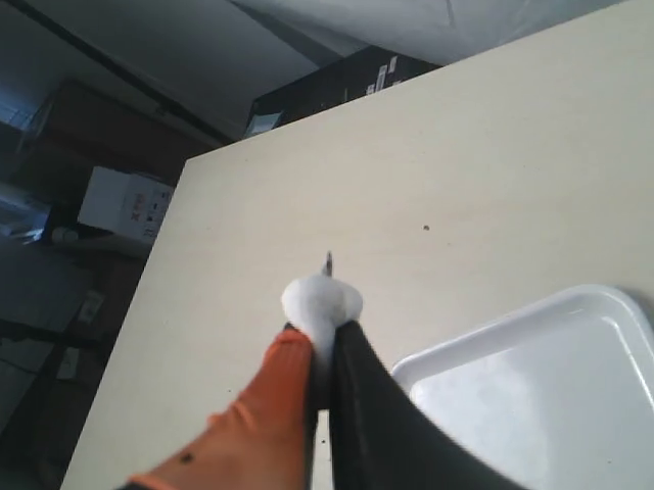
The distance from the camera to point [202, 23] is 42.5 inches.
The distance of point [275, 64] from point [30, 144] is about 42.2 inches.
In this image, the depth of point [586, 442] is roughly 11.2 inches.
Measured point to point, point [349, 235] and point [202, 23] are 30.2 inches apart.
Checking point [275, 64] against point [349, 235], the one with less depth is point [349, 235].
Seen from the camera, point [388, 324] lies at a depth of 17.0 inches.
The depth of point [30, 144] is 68.5 inches.
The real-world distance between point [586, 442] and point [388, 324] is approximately 7.0 inches.
